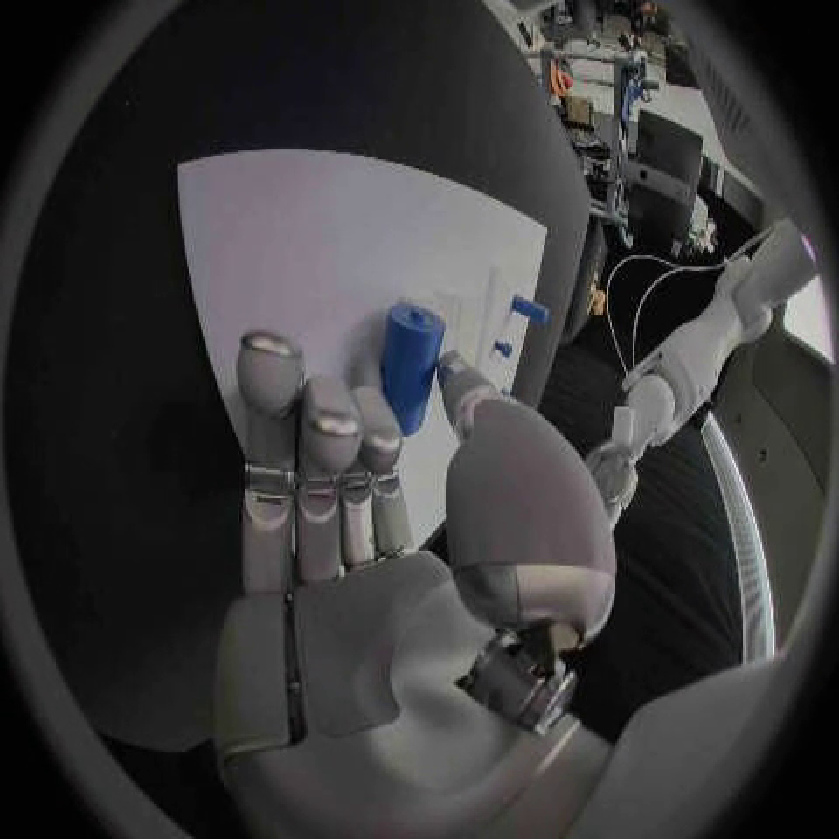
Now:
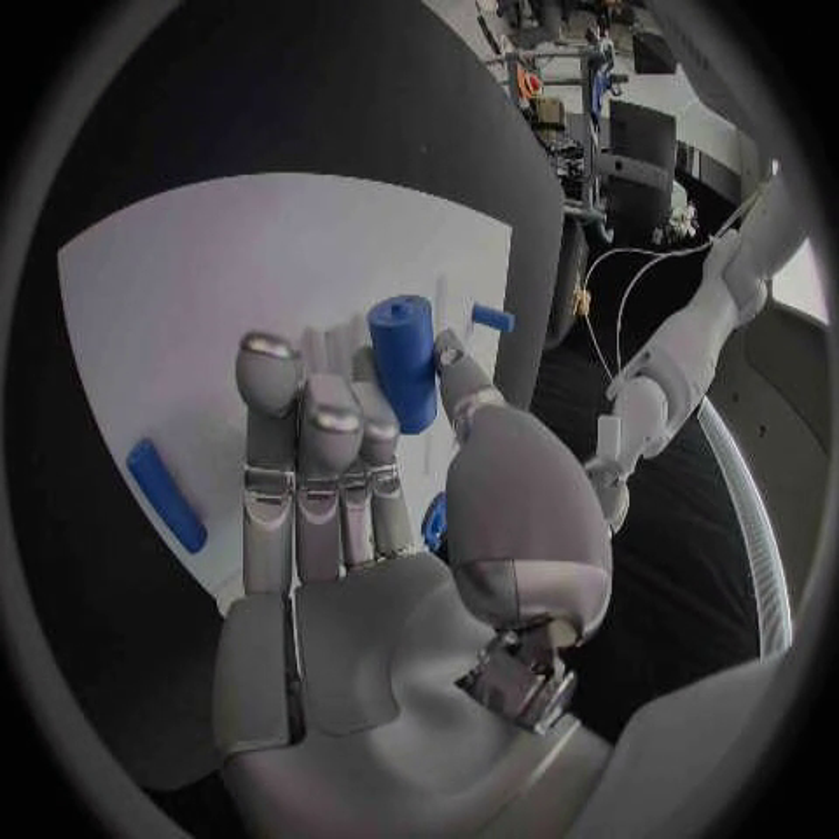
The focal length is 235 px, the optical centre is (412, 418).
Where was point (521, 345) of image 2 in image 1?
[546, 336]
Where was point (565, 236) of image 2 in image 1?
[587, 236]
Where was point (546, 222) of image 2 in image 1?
[573, 223]
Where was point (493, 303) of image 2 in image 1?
[528, 296]
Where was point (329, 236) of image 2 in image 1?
[420, 222]
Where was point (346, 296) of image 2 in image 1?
[427, 275]
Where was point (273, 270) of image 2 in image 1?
[378, 242]
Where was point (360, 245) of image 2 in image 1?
[441, 234]
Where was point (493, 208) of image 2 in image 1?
[534, 211]
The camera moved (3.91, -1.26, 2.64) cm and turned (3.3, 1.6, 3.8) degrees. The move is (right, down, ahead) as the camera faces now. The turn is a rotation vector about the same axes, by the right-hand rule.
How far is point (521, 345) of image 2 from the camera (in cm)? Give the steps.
Same point in image 1: (546, 336)
Lens distortion: too large to triangulate
Depth by eye ≈ 43.5 cm
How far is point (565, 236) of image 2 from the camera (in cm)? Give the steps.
Same point in image 1: (587, 236)
Lens distortion: too large to triangulate
Depth by eye ≈ 101.5 cm
